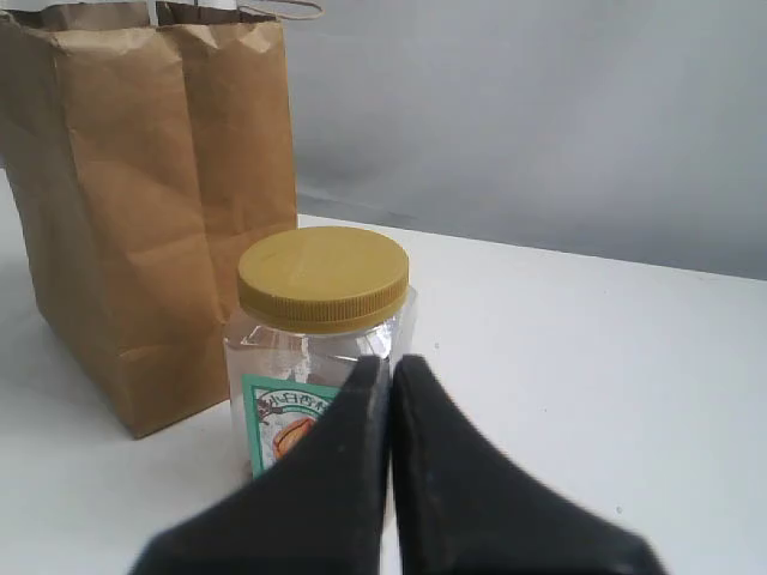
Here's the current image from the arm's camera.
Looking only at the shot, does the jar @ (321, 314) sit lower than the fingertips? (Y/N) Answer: N
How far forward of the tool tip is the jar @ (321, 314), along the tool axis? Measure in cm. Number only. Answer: 16.2
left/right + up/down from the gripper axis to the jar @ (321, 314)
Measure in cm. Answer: 2.9 to the left, 5.1 down
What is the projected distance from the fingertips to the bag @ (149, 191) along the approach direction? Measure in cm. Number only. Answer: 25.9
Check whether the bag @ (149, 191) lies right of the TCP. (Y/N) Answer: N
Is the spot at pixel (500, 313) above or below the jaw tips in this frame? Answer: above
